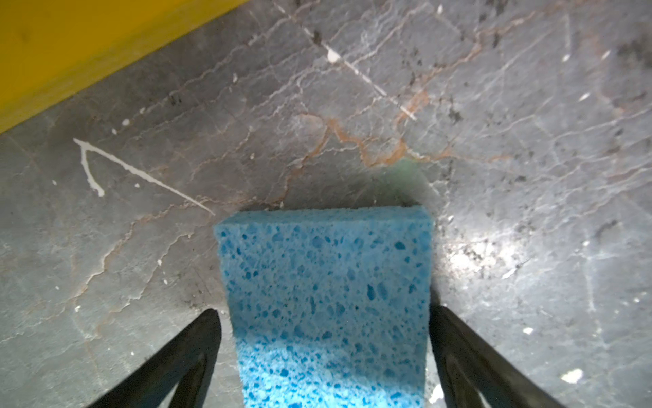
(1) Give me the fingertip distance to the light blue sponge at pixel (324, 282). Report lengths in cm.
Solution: It measures 2.6 centimetres.
